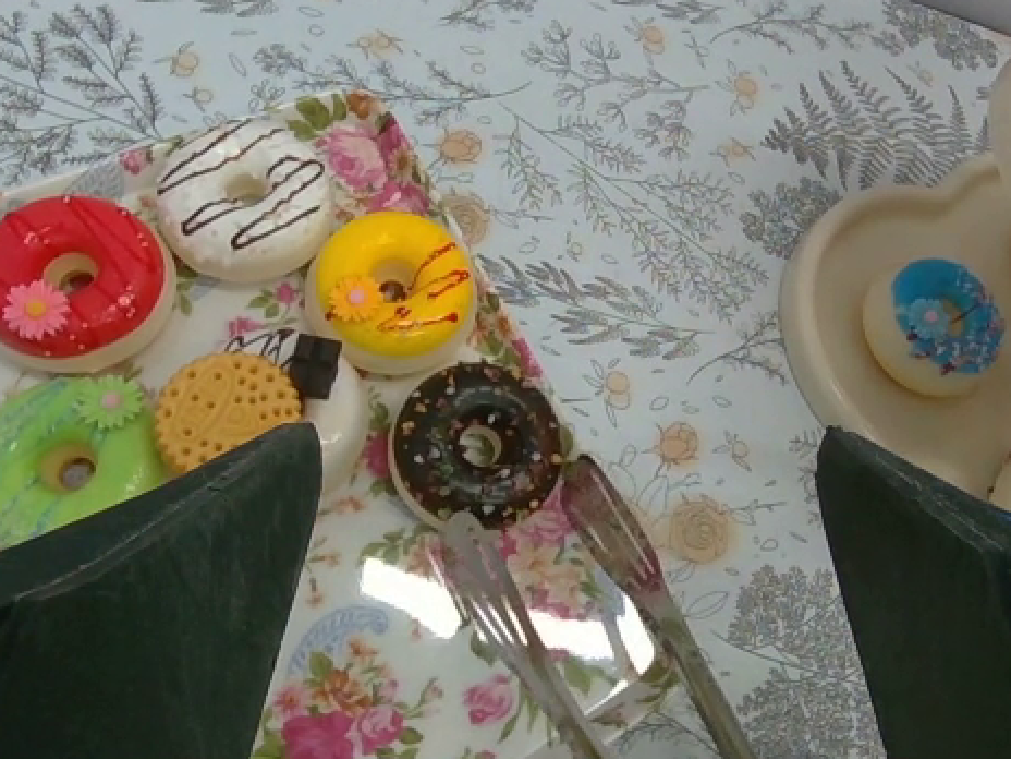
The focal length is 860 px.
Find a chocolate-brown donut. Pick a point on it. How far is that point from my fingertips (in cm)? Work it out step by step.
Where the fingertips would meet: at (569, 449), depth ≈ 14.9 cm
Chocolate-brown donut: at (467, 398), depth ≈ 33.3 cm
Ahead = object depth - fingertip depth = 33.3 - 14.9 = 18.4 cm
Right of the fingertips ≈ -4.1 cm
Down from the fingertips ≈ 0.2 cm
Distance = sqrt(ahead^2 + right^2 + down^2) = sqrt(18.4^2 + (-4.1)^2 + 0.2^2) = 18.9 cm
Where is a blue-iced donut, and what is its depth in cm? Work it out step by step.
Position in the image: (935, 328)
Edges: (883, 276), (982, 375)
Size in the image = sqrt((982 - 883)^2 + (375 - 276)^2) = 140 px
True size ≈ 6.5 cm
Depth = focal length * true size / size in the image = 860 * 6.5 / 140 = 39.9 cm
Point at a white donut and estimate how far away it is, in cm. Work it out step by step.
Position in the image: (242, 197)
Edges: (160, 219), (329, 185)
Size in the image = sqrt((329 - 160)^2 + (219 - 185)^2) = 172 px
True size ≈ 6.5 cm
Depth = focal length * true size / size in the image = 860 * 6.5 / 172 = 32.5 cm
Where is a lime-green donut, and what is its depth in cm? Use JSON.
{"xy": [64, 448], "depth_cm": 28.8}
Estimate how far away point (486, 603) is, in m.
0.334
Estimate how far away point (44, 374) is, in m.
0.323
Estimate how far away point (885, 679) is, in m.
0.118
